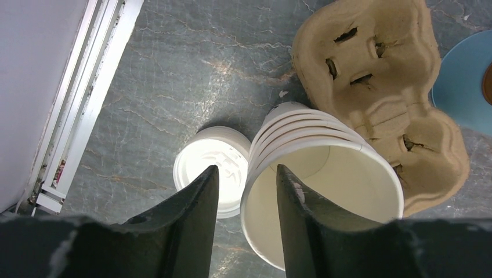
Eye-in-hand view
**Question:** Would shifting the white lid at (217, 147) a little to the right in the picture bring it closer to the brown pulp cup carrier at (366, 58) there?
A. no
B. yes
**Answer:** B

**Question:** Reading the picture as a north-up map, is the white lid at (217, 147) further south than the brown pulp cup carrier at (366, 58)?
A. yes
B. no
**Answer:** A

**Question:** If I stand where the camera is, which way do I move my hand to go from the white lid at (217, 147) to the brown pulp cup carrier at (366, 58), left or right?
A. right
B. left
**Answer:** A

